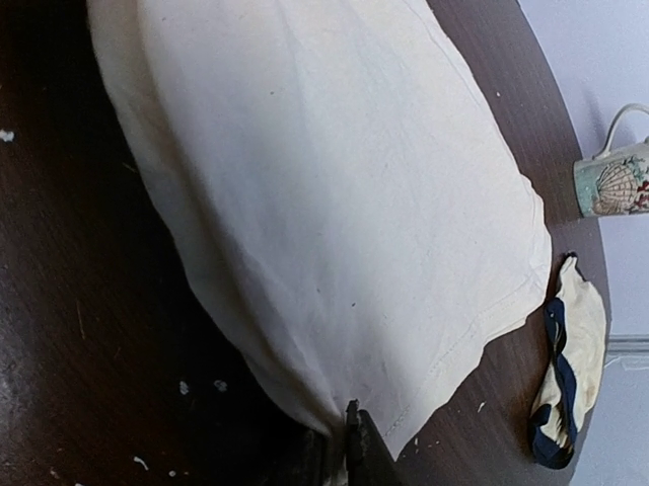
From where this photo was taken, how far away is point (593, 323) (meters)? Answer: That's 0.273 m.
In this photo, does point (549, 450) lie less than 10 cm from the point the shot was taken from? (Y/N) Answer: N
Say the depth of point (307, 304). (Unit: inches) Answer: Estimated at 3.7 in.
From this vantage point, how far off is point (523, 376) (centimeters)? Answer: Point (523, 376) sits about 19.4 cm away.
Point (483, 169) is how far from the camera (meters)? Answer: 0.169 m, roughly.
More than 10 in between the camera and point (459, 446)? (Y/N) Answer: N
